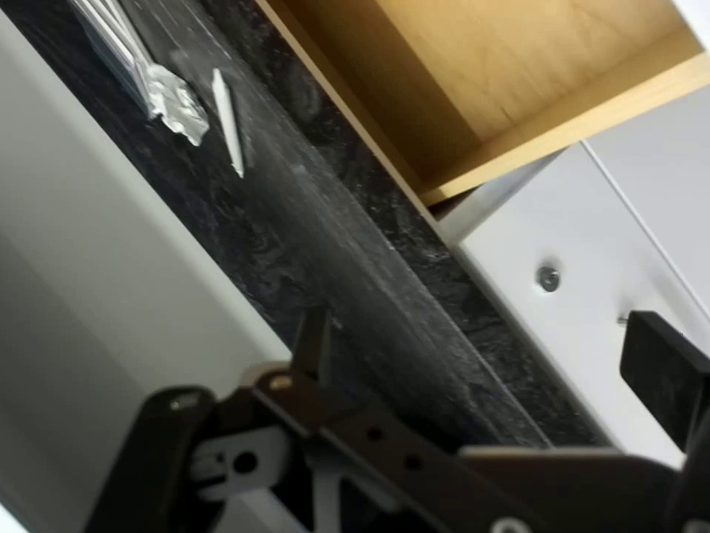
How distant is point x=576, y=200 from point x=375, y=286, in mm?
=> Roughly 215mm.
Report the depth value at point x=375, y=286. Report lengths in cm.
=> Maybe 56.4cm.
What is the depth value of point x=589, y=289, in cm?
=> I'd say 45.5cm.
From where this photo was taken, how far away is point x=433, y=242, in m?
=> About 0.442m from the camera.
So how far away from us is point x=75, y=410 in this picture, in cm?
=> The camera is 93.7cm from point x=75, y=410.
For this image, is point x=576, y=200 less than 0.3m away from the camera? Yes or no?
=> No
